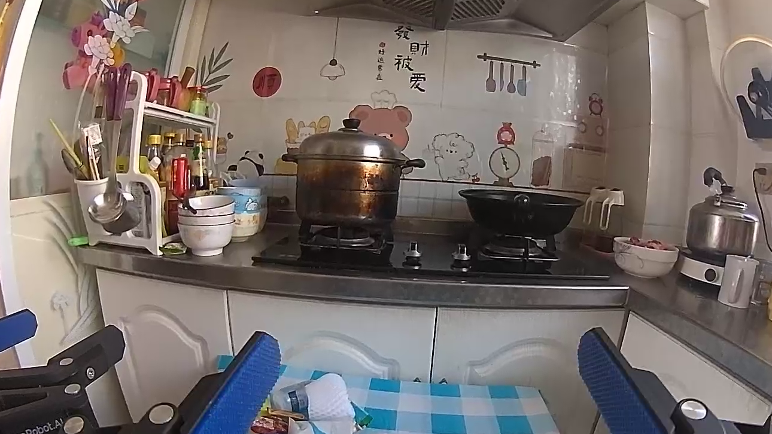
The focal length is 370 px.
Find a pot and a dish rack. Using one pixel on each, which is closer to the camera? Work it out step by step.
Pot: pixel (346, 170), depth ≈ 77.2 cm
Dish rack: pixel (140, 184), depth ≈ 58.9 cm
Depths: 58.9 < 77.2
Closer to the camera: dish rack
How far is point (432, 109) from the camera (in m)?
1.12
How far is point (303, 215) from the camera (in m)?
0.82
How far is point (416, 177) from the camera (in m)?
1.15
